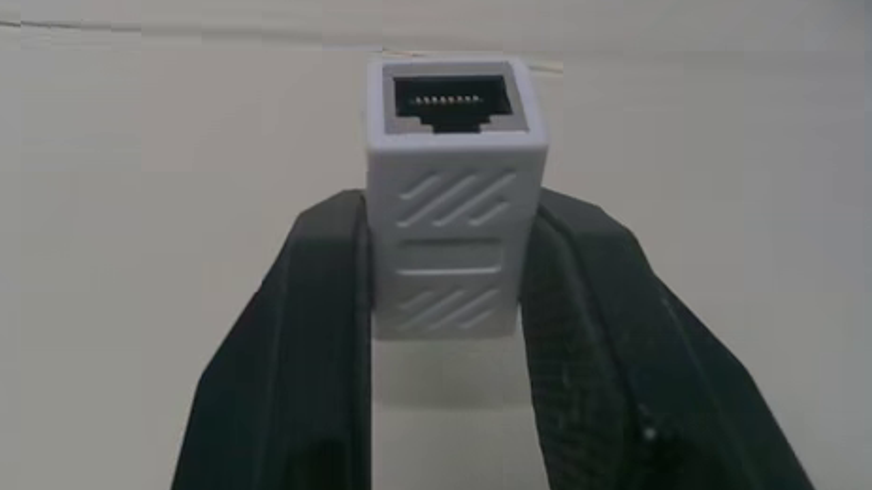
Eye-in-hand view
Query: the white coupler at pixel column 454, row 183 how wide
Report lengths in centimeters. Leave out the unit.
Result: 1.9
